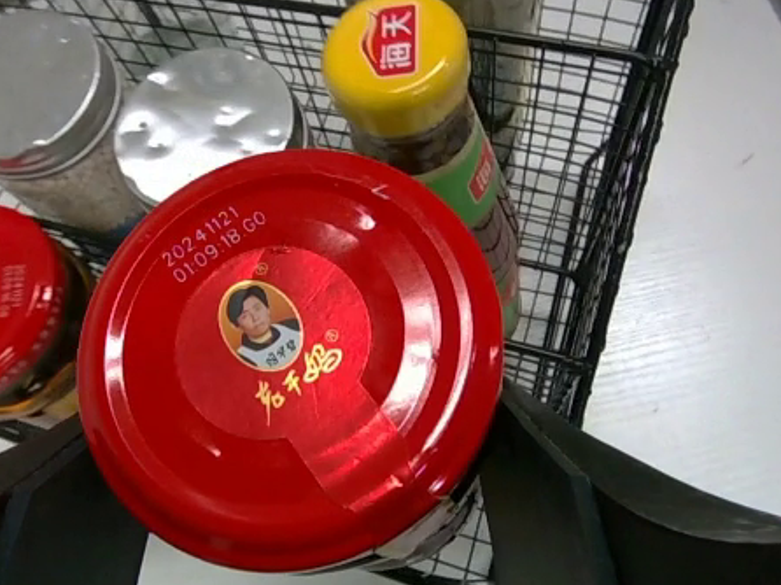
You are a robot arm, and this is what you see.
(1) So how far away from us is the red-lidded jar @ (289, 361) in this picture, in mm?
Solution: Roughly 97 mm.
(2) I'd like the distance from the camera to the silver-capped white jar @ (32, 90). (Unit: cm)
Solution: The camera is 21.5 cm from the silver-capped white jar @ (32, 90).
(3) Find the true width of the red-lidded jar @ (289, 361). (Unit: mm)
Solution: Maybe 61 mm.
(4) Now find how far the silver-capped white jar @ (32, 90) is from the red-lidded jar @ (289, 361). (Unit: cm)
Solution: Roughly 16.5 cm in a straight line.
